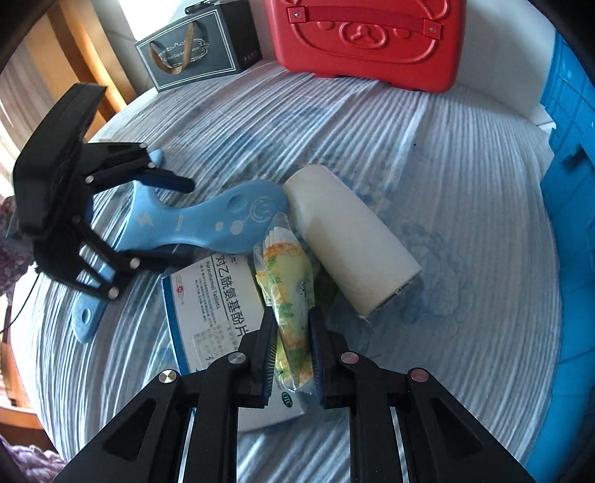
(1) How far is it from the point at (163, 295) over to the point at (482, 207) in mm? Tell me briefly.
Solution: 305 mm or so.
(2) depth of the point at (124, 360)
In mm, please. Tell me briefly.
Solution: 146 mm, roughly.
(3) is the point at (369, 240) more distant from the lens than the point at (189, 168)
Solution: Nope.
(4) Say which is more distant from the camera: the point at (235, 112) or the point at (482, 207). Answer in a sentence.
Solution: The more distant is the point at (235, 112).
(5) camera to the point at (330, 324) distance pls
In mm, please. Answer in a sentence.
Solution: It's roughly 144 mm from the lens.
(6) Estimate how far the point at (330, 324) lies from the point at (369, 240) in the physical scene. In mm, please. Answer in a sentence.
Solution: They're about 61 mm apart.
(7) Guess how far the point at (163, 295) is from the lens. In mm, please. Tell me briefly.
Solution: Looks like 169 mm.
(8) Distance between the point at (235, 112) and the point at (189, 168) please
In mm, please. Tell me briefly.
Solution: Around 118 mm, point to point.
